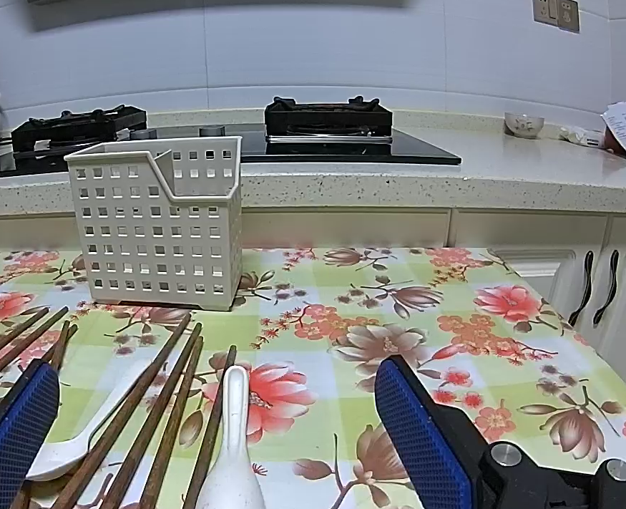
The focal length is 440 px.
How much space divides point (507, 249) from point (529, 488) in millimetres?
565

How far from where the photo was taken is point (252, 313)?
1.291ft

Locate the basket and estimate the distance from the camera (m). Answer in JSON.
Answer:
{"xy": [158, 226], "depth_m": 0.360}

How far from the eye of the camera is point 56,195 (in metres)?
0.469

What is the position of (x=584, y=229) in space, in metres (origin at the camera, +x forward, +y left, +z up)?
(0.587, -0.424, 0.035)

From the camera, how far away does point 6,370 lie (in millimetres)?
276

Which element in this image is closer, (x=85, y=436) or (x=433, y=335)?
(x=85, y=436)

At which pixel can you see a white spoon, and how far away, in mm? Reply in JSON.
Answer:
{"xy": [233, 491], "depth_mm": 197}

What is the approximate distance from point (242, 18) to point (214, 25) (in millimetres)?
70

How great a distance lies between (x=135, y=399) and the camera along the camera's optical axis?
265 millimetres

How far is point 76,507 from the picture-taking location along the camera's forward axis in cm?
17.9

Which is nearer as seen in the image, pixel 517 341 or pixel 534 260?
pixel 517 341

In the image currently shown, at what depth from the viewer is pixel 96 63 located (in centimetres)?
94.1

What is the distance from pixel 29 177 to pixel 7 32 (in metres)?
0.745

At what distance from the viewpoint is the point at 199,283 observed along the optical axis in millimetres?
383

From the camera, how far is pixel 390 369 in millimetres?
112

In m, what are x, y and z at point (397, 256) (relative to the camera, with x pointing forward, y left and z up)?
(0.533, -0.104, -0.003)

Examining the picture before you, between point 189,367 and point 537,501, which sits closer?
point 537,501

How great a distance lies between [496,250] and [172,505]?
1.696 ft
